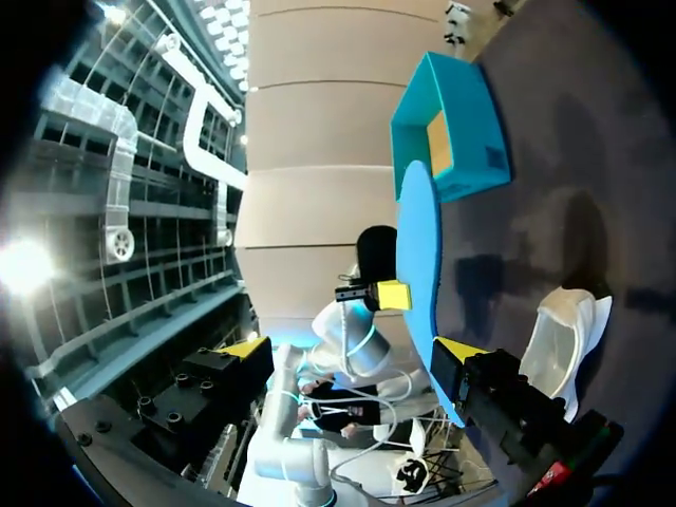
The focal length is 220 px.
Query: Checking: how far is the point at x=339, y=88 from my camera right now (metres)? Leave out the unit.
Result: 1.44
Query: Tell me the distance between the camera and the point at x=277, y=176. Answer in metres. Leave out the unit.
Result: 1.74
Query: depth of the point at x=206, y=220
Answer in metres. Leave out the unit.
Result: 5.11
Query: Is the point at x=301, y=256 nearer to the point the photo was taken from than the point at x=426, y=287? (yes/no)
Result: No
Query: How much distance separates the camera from the point at x=320, y=74 (metres)? Leave out the unit.
Result: 1.35
Query: How far away from the viewer does the point at x=231, y=266 sit (metres)? Leave out the unit.
Result: 6.05
